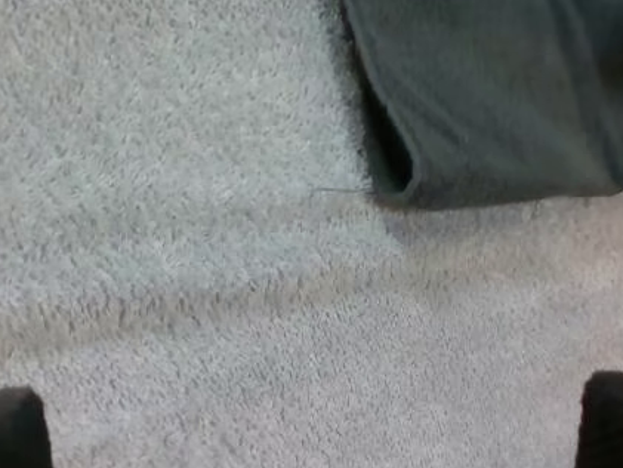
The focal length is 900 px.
The depth offset of the folded towel seen at 511,48 relative to pixel 311,283 is 4.0 in.
The estimated depth of pixel 24,453 from the camera is 3.6 in.
Of pixel 530,64 and pixel 95,129, the one farther from the camera is pixel 530,64.
Along the camera's viewing axis, pixel 570,73 is 18.1 in out.
Measured from the camera, pixel 460,256 is 15.2 in away.
A straight line from pixel 570,73 to the folded towel seen at 511,48 would be 1.8 in long.
The z-distance from the camera to pixel 568,256 is 17.1 in.
Measured point to point, pixel 24,453 and pixel 95,129 are 8.1 in apart.
